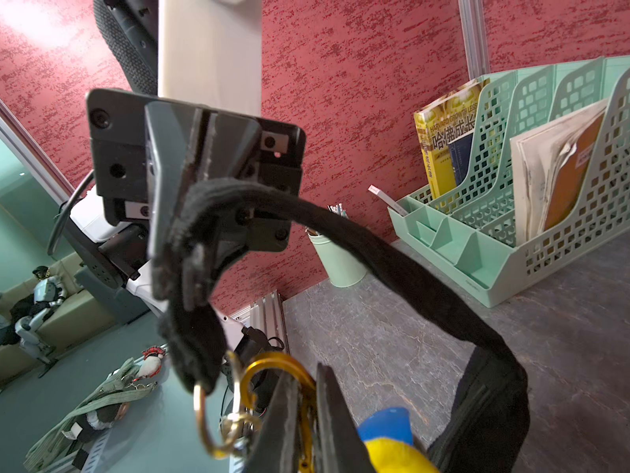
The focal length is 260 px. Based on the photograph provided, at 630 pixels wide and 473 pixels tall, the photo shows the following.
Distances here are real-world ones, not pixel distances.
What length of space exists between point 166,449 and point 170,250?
66.0cm

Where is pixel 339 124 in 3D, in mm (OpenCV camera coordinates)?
(60, -264, 668)

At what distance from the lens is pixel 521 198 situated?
1.507 ft

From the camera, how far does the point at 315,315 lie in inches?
25.66

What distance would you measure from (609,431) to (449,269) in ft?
0.943

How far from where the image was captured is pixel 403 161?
2.439ft

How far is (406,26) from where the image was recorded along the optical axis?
62.2 cm

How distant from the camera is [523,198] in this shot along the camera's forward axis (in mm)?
455

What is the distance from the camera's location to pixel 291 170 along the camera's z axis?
150 mm

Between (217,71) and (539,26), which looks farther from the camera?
(539,26)

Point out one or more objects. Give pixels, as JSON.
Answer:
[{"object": "gold carabiner", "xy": [278, 366]}, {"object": "strap", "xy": [380, 262]}]

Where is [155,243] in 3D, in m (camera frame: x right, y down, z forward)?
(-0.040, 0.002, 0.064)

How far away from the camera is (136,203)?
13.7 centimetres

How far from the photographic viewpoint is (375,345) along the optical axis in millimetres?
521

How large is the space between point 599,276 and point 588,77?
30.5 cm

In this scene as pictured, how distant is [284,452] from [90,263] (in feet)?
1.423

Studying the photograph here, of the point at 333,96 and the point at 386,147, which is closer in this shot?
the point at 333,96

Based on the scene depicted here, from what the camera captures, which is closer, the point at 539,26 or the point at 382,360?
the point at 382,360
